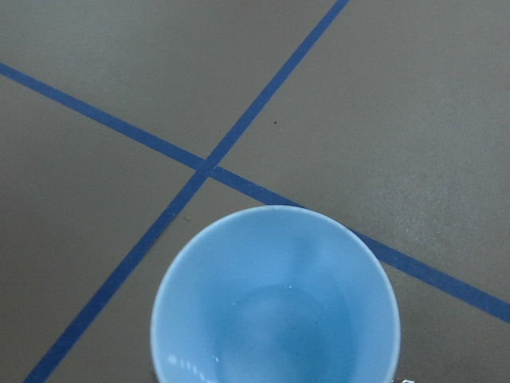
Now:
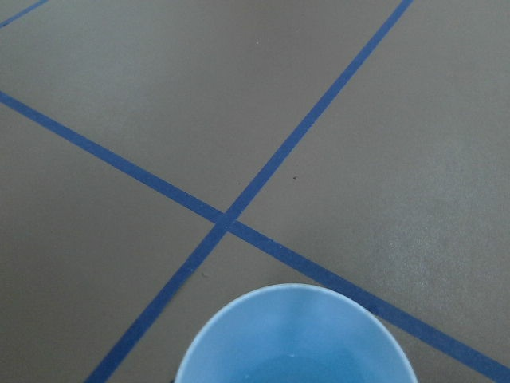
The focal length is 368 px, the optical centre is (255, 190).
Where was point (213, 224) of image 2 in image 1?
[194, 170]
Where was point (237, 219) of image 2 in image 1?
[218, 165]
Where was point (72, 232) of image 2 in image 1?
[53, 184]
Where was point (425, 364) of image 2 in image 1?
[402, 290]
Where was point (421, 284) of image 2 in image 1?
[400, 218]
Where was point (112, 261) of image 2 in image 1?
[94, 209]
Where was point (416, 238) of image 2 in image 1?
[395, 175]
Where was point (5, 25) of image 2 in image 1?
out of view
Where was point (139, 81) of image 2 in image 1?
[114, 33]
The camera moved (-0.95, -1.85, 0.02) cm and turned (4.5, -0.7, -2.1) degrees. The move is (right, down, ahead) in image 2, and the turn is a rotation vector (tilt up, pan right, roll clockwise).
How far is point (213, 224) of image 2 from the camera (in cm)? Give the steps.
In image 1: (194, 170)
Lens distortion: small
With the camera's turn undone = (194, 170) rotated by (-4.5, 0.7, 2.1) degrees = (199, 197)
Disparity in y = 197 − 224 = -27 px
Pixels from centre = 197 − 190 = 7 px
Depth = (focal length × move down − pixels from centre × move ahead) ÷ disparity = (368 × (-1.85) − 7 × 0.02) ÷ (-27) = (-680.8 − 0.14) ÷ (-27) = -680.94 ÷ (-27) = 25.2 cm
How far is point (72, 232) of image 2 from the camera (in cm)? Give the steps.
In image 1: (53, 184)
Lens distortion: small
With the camera's turn undone = (53, 184) rotated by (-4.5, 0.7, 2.1) degrees = (58, 206)
Disparity in y = 206 − 232 = -26 px
Pixels from centre = 206 − 190 = 16 px
Depth = (focal length × move down − pixels from centre × move ahead) ÷ disparity = (368 × (-1.85) − 16 × 0.02) ÷ (-26) = (-680.8 − 0.32) ÷ (-26) = -681.12 ÷ (-26) = 26.2 cm
